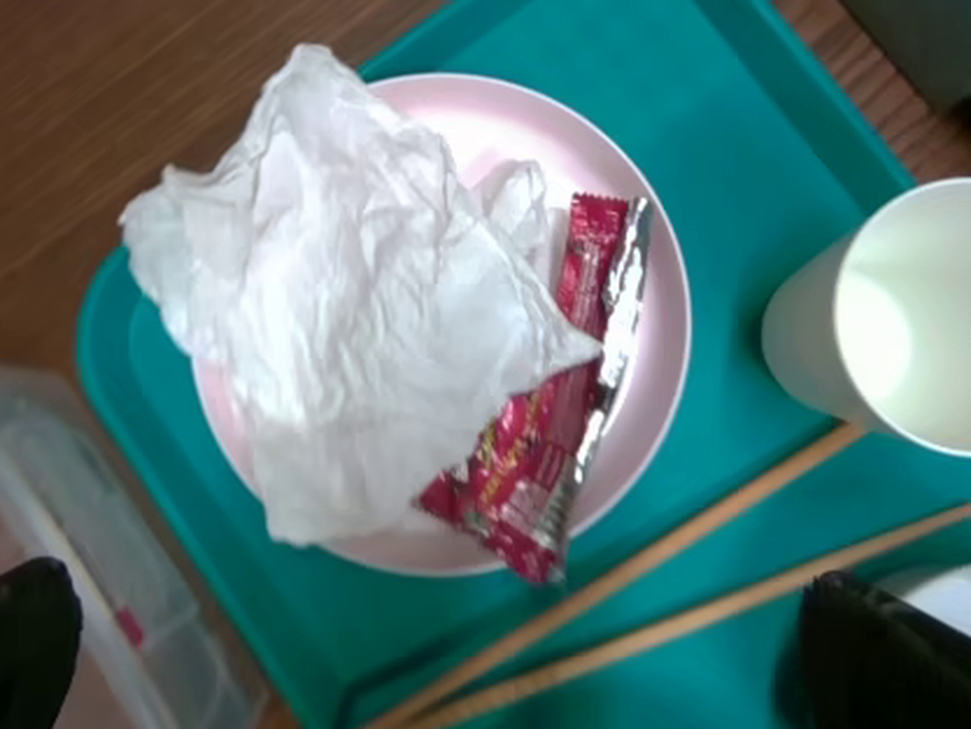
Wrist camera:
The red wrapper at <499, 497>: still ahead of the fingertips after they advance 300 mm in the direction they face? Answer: No
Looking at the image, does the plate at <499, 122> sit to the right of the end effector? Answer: Yes
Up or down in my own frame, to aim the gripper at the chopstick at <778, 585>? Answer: down
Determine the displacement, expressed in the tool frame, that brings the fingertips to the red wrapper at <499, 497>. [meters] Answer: 0.021 to the right; 0.104 down; 0.152 forward
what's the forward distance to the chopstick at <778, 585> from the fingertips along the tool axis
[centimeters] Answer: 14.2
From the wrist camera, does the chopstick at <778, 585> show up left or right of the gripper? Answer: right
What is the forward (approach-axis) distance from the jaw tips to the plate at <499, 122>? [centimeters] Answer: 22.7
